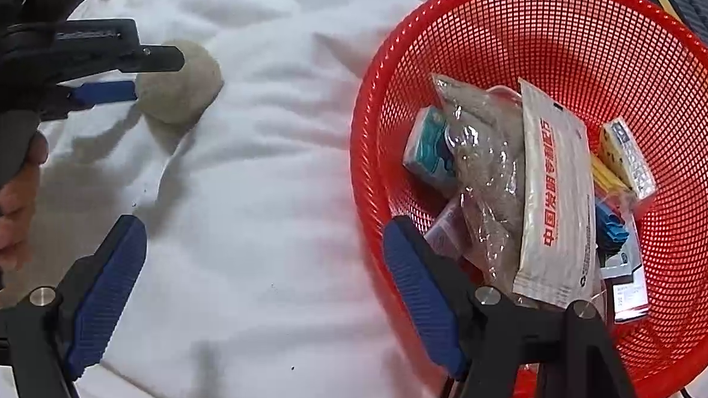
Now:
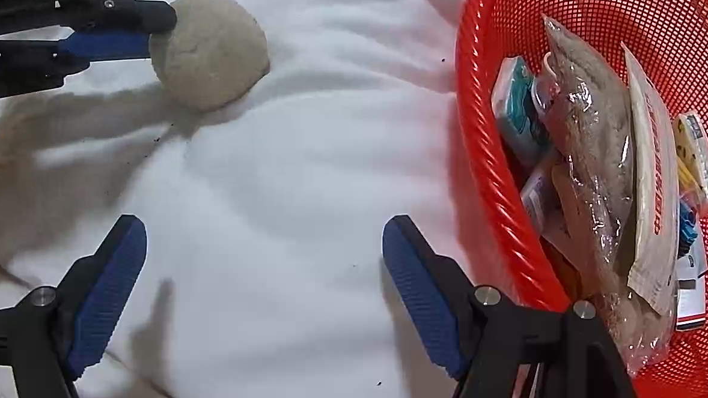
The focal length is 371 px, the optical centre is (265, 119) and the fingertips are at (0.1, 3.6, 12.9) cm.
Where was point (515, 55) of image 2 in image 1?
[428, 104]
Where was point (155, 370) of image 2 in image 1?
[137, 369]
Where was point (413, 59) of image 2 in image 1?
[328, 125]
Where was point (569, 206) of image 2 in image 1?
[475, 228]
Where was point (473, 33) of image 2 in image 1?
[366, 103]
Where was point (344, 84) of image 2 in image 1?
[265, 152]
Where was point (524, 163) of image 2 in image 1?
[445, 195]
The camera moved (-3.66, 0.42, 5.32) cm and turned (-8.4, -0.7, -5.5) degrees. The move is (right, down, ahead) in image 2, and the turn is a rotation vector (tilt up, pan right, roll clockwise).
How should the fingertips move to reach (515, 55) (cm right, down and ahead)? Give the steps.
In image 1: (428, 104)
Lens distortion: too large to triangulate
Depth by eye ≈ 21.4 cm
Right of the camera ≈ 17.5 cm
Down from the camera ≈ -4.5 cm
From the fingertips = (right, down, depth) - fingertips = (17.5, -4.5, 21.4) - (0.1, 3.6, 12.9) = (17.4, -8.1, 8.5) cm
Would the fingertips close on that exact spot? no
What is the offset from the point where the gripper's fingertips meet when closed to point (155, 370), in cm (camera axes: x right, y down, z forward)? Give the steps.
In image 1: (137, 369)
Lens distortion: too large to triangulate
Depth by eye ≈ 11.1 cm
Right of the camera ≈ -4.1 cm
Down from the camera ≈ 9.4 cm
From the fingertips = (right, down, depth) - fingertips = (-4.1, 9.4, 11.1) - (0.1, 3.6, 12.9) = (-4.2, 5.8, -1.8) cm
Would the fingertips close on that exact spot? no
